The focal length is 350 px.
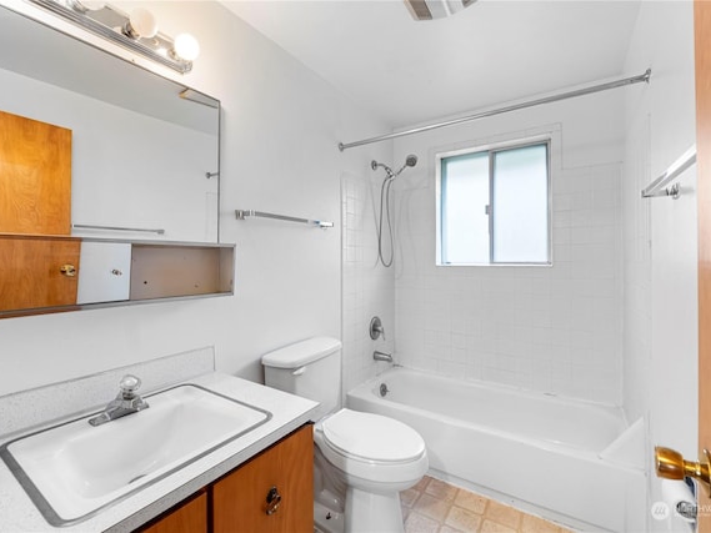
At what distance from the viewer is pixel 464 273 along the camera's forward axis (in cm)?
264

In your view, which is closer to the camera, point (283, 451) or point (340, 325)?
point (283, 451)

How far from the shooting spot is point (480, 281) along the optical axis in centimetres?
258

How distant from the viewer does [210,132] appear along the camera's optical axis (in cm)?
141

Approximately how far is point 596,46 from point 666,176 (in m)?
1.36

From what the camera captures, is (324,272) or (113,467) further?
(324,272)

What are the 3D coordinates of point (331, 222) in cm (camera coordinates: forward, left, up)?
(213, 15, 27)

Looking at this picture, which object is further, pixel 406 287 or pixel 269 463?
pixel 406 287

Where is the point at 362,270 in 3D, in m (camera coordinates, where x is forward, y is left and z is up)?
(2.51, -0.05, -0.03)

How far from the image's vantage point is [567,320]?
7.57 feet

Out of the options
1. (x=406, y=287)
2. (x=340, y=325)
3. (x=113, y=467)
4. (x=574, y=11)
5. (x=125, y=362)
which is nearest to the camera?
(x=113, y=467)

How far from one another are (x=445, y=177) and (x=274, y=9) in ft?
5.78

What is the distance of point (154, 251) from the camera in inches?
46.5

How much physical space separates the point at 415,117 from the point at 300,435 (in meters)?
2.45

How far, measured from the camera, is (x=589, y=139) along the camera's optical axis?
88.0 inches

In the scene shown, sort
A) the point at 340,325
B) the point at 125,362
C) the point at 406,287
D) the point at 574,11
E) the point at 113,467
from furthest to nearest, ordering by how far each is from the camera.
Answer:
the point at 406,287 > the point at 340,325 > the point at 574,11 > the point at 125,362 > the point at 113,467

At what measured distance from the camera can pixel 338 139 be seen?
2.26 meters

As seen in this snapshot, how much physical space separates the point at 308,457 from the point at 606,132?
2.47 m

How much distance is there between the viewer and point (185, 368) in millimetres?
1335

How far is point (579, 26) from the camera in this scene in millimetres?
1698

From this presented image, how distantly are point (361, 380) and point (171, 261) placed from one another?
1.66 metres

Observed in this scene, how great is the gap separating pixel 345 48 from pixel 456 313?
1919 mm

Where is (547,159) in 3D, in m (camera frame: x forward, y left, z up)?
(2.46, -1.33, 0.75)
